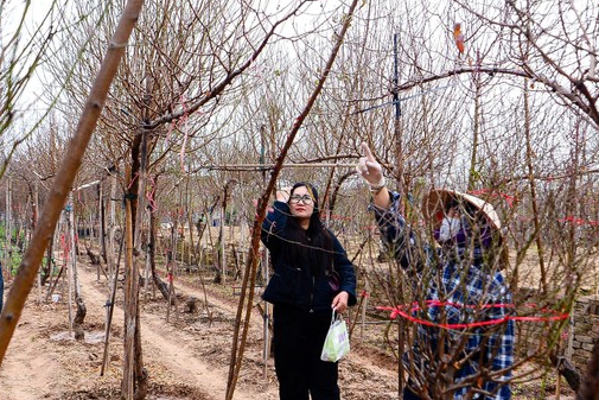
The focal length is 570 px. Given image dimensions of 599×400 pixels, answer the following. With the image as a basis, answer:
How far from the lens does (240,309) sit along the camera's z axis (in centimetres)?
294

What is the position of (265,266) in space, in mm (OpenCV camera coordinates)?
(-434, 848, 7415)

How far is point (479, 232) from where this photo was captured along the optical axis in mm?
2258

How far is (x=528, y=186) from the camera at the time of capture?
348cm

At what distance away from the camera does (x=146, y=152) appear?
3281 millimetres

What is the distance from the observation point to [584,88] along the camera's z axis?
1.13 metres

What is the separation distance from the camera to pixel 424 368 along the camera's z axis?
2.31 meters

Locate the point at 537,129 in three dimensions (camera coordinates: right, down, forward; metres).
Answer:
(2.00, -0.59, 4.71)

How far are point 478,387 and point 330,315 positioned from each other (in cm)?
177

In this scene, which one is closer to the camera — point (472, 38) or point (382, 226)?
point (382, 226)

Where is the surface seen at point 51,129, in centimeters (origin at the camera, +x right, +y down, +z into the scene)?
(-406, -116, 961)

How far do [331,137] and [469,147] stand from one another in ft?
10.2

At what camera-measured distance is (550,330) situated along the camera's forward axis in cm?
211

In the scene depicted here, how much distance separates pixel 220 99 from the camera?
4274 millimetres

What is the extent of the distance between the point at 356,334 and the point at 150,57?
6.34m

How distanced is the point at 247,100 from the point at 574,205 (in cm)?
646

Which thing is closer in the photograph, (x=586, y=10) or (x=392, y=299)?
(x=392, y=299)

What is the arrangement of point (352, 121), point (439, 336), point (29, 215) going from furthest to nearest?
point (29, 215), point (352, 121), point (439, 336)

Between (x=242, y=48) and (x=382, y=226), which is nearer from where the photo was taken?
(x=382, y=226)

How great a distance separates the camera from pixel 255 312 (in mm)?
11683

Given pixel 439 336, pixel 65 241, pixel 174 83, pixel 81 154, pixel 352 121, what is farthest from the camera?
pixel 65 241

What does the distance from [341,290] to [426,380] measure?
162 cm

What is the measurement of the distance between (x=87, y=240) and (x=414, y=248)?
82.7 ft
